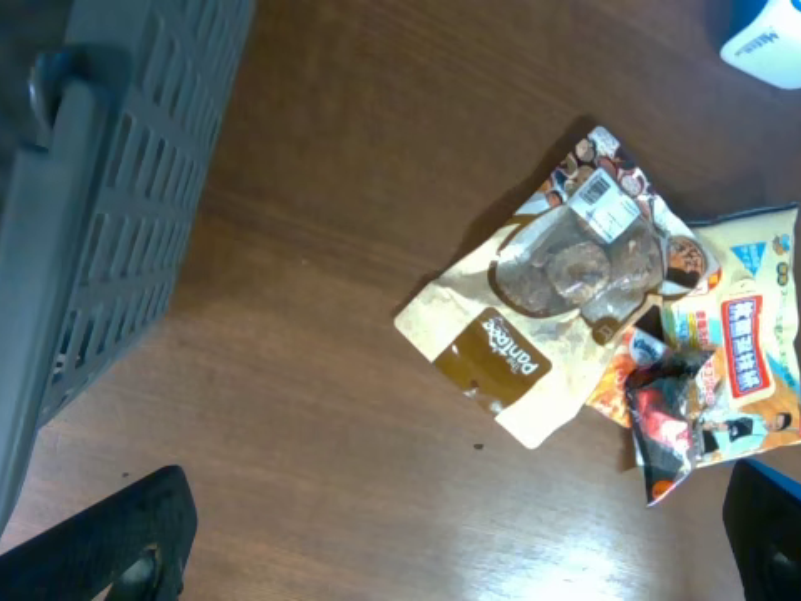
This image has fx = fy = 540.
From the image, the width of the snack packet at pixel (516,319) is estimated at 134 millimeters.
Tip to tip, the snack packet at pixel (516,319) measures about 221 millimeters.
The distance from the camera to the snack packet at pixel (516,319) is 417 millimeters.
